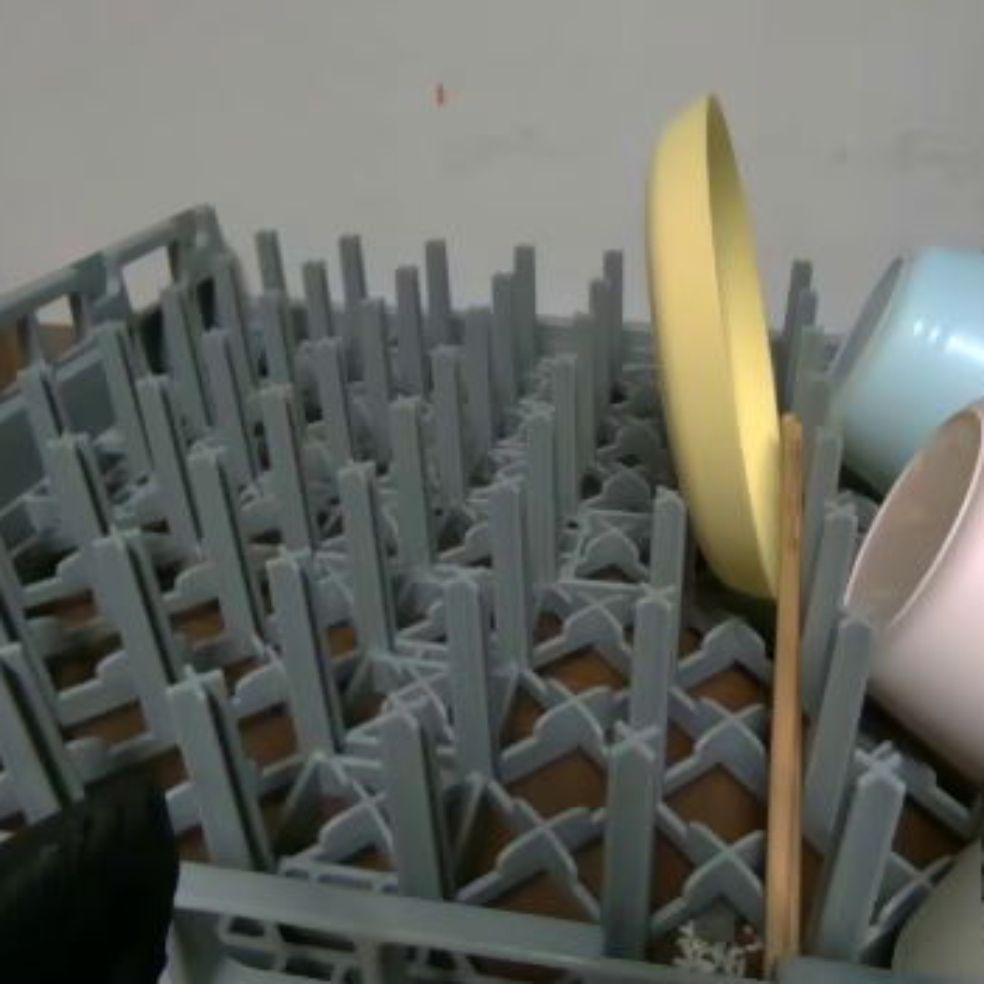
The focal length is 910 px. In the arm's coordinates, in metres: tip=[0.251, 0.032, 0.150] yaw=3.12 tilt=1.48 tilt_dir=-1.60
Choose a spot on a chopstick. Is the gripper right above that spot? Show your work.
Chopstick: at (786, 685)
Where the gripper would land: below the image
Offset right in the image ≈ 0.066 m
Offset up in the image ≈ 0.147 m
Image right, in the arm's axes = (cos(yaw), sin(yaw)) = (cos(3.12), sin(3.12)) = (-1.000, 0.022)
Image up, in the arm's axes = (-sin(yaw), cos(yaw)) = (-0.022, -1.000)
Move = offset right × image right + offset up × image up = 0.066 × (-1.000, 0.022) + 0.147 × (-0.022, -1.000) = (-0.069, -0.146) m
Goal = tip + move = (0.251, 0.032) + (-0.069, -0.146) = (0.182, -0.114) m
Length of the move = √((-0.069)² + (-0.146)²) = 0.161 m
Lined up (within 0.02 m)? 0.161 ≥ 0.02, so no
